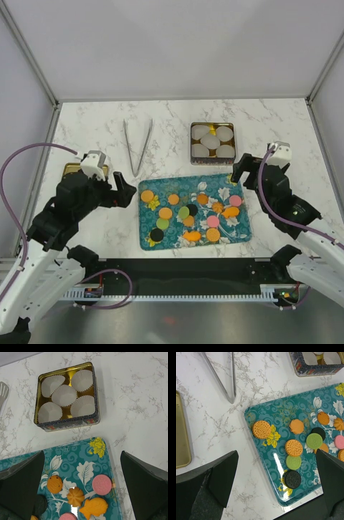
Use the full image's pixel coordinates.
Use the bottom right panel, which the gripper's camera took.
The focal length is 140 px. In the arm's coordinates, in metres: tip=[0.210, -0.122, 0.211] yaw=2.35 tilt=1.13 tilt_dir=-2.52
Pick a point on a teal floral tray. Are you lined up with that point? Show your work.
Teal floral tray: pixel (268, 418)
Spot straight below the gripper: (251, 461)
Error right in the image ≈ 0.042 m
Error up in the image ≈ 0.115 m
Image right, in the arm's axes = (cos(yaw), sin(yaw)) = (cos(2.35), sin(2.35)) = (-0.703, 0.711)
Image up, in the arm's axes = (-sin(yaw), cos(yaw)) = (-0.711, -0.703)
Move = error right × image right + error up × image up = 0.042 × (-0.703, 0.711) + 0.115 × (-0.711, -0.703) = (-0.111, -0.051) m
Goal = tip + move = (0.210, -0.122) + (-0.111, -0.051) = (0.099, -0.173) m
Distance to move = √((-0.111)² + (-0.051)²) = 0.122 m
Lined up (within 0.02 m)? 0.122 ≥ 0.02, so no
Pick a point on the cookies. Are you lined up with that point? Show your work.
Cookies: pixel (294, 447)
Spot straight below the gripper: (251, 461)
Error right in the image ≈ 0.108 m
Error up in the image ≈ 0.038 m
Image right, in the arm's axes = (cos(yaw), sin(yaw)) = (cos(2.35), sin(2.35)) = (-0.703, 0.711)
Image up, in the arm's axes = (-sin(yaw), cos(yaw)) = (-0.711, -0.703)
Move = error right × image right + error up × image up = 0.108 × (-0.703, 0.711) + 0.038 × (-0.711, -0.703) = (-0.103, 0.050) m
Goal = tip + move = (0.210, -0.122) + (-0.103, 0.050) = (0.107, -0.072) m
Distance to move = √((-0.103)² + 0.050²) = 0.114 m
Lined up (within 0.02 m)? 0.114 ≥ 0.02, so no
